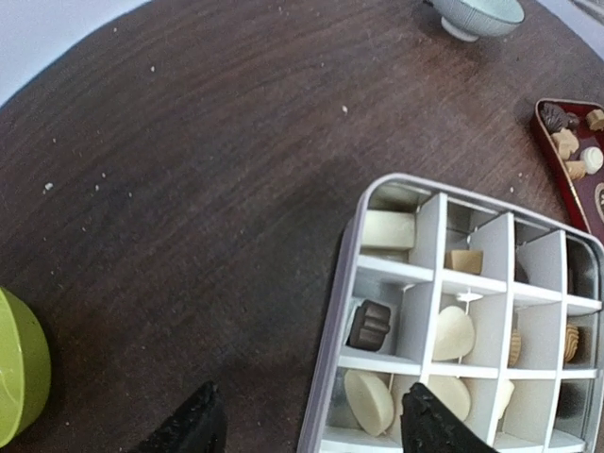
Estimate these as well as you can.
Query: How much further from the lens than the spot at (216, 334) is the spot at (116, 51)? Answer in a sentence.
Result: The spot at (116, 51) sits 6.9 cm further back.
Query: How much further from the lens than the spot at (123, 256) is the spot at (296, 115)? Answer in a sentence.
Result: The spot at (296, 115) sits 4.1 cm further back.
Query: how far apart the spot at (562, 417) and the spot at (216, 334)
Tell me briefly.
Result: Looks like 26.1 cm.
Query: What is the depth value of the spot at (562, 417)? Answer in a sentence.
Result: It's roughly 16.3 cm from the lens.
